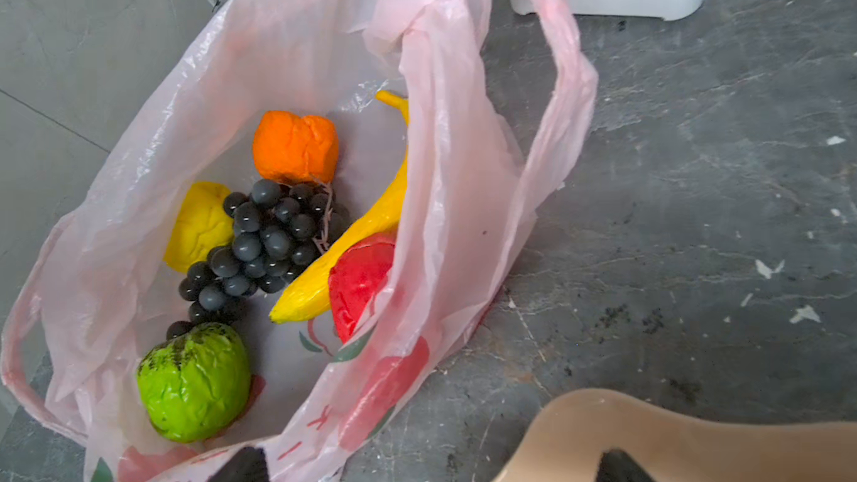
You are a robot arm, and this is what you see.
Which vertical edge of the picture, right or left, is furthest from the green bumpy fruit at column 192, row 376?
right
If this photo were printed on thin paper and viewed from the printed side, on which side would the green bumpy fruit at column 192, row 376 be: right or left?
left
To get the banana at column 301, row 302 farther from the gripper, should someone slide it right or left in the camera image?
left
Relative to the banana at column 301, row 302, does the gripper go away from or toward it when sliding slightly right in the camera's view?
away from
